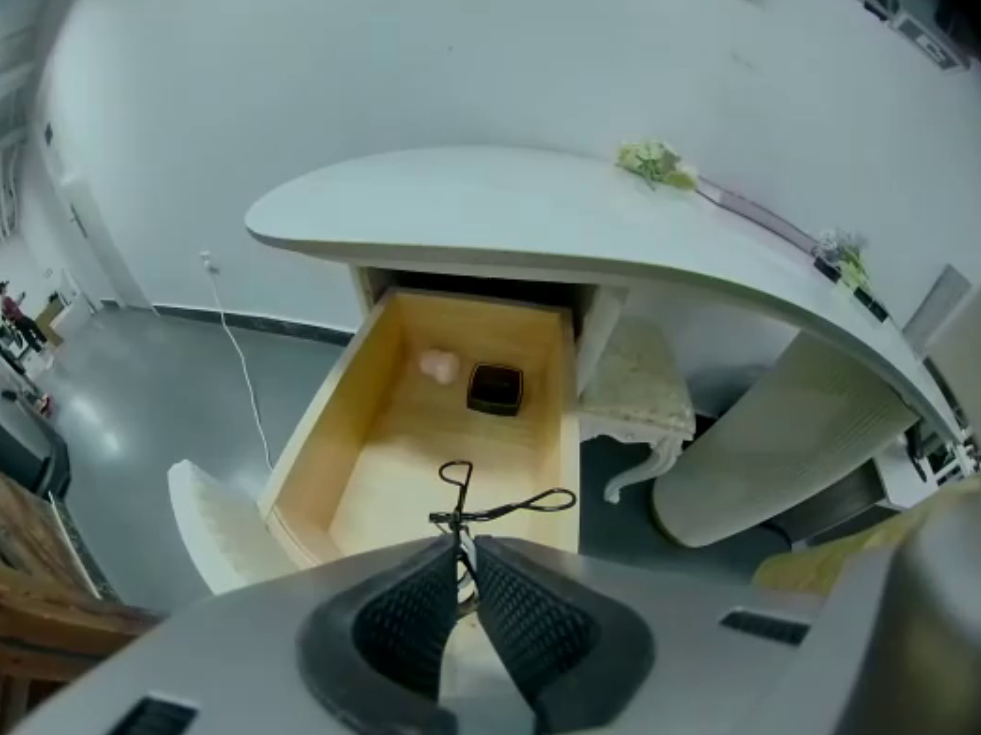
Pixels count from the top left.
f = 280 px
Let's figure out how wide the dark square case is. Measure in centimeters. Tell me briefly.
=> I'd estimate 6.3 centimetres.
